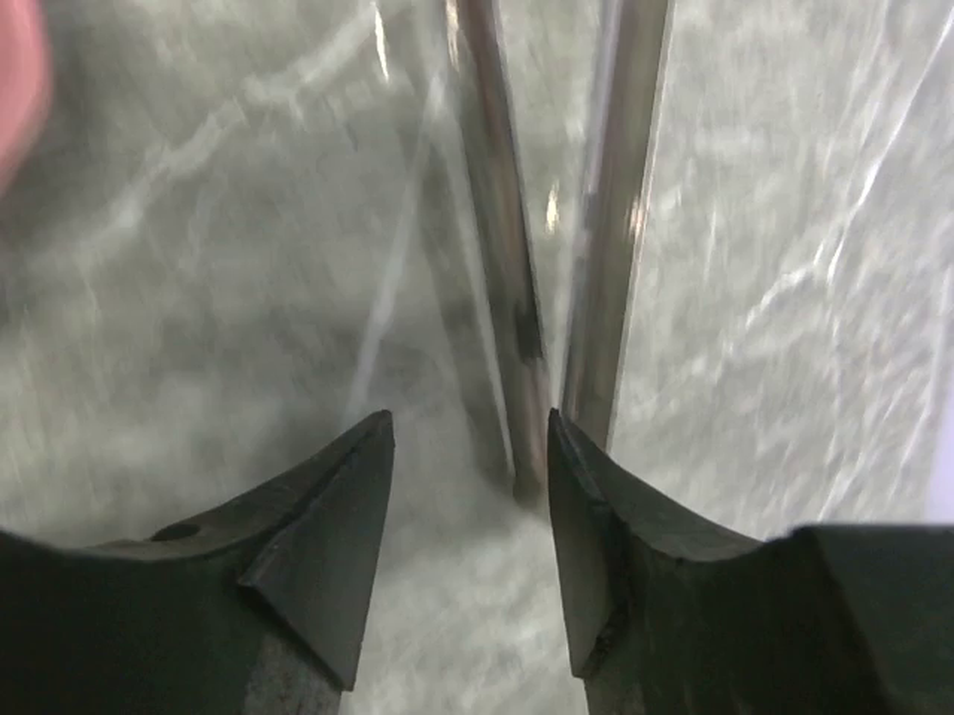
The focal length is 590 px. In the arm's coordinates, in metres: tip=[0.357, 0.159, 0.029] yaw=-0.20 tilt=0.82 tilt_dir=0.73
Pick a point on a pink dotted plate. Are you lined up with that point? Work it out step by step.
Pink dotted plate: at (24, 58)
Where the gripper would land if lowered vertically: (434, 406)
Offset right in the image ≈ -0.077 m
Offset up in the image ≈ 0.075 m
Image right, in the arm's axes = (cos(yaw), sin(yaw)) = (cos(-0.20), sin(-0.20)) = (0.980, -0.199)
Image up, in the arm's axes = (-sin(yaw), cos(yaw)) = (0.199, 0.980)
Move = offset right × image right + offset up × image up = -0.077 × (0.980, -0.199) + 0.075 × (0.199, 0.980) = (-0.061, 0.089) m
Target = tip + move = (0.357, 0.159) + (-0.061, 0.089) = (0.296, 0.248) m
Distance to move = √((-0.061)² + 0.089²) = 0.108 m
Lined up (within 0.02 m)? 0.108 ≥ 0.02, so no
